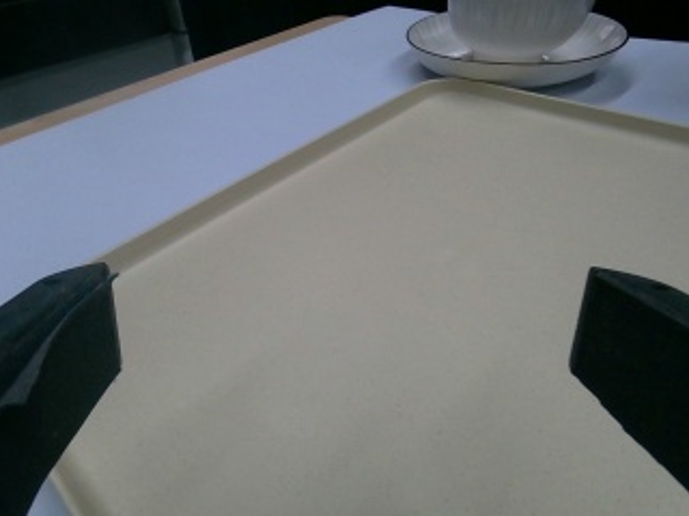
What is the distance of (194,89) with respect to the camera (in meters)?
0.442

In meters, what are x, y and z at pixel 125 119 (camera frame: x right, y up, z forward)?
(-0.191, 0.122, 0.392)

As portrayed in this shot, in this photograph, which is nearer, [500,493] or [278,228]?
[500,493]

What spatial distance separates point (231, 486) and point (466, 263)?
150 millimetres

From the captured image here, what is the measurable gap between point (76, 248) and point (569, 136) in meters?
0.329

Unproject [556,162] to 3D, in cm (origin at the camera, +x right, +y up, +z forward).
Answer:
(13.5, 6.1, 31.3)

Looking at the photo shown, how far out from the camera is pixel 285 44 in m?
0.548

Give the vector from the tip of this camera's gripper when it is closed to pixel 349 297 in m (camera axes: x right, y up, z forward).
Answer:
(0.004, -0.011, 0.107)

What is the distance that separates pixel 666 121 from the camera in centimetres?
32.7

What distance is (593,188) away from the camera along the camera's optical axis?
0.289 m

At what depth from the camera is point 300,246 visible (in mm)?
250

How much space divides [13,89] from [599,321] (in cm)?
176.2

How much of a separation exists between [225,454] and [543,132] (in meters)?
0.302

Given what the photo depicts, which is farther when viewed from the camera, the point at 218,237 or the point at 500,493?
the point at 218,237

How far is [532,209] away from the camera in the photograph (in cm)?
27.4

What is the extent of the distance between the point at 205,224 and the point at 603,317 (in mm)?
220

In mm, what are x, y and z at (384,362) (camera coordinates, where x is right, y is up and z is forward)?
(16, -43, 193)

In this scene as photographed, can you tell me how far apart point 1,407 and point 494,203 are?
0.863 ft

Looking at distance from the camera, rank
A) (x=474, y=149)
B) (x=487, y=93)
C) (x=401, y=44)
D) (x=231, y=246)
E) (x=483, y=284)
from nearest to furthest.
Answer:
(x=483, y=284), (x=231, y=246), (x=474, y=149), (x=487, y=93), (x=401, y=44)

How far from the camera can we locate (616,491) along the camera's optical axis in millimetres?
155

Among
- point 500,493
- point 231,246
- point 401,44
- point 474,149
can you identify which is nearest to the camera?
point 500,493

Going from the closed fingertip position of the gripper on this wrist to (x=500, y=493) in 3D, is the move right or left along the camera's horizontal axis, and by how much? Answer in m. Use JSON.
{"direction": "right", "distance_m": 0.051}

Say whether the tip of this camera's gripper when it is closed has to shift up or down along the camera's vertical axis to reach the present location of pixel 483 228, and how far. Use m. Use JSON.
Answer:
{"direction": "up", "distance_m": 0.023}

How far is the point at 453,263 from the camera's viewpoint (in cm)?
24.0

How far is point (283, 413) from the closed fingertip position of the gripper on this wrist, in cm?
8.2

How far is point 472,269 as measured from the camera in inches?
9.29
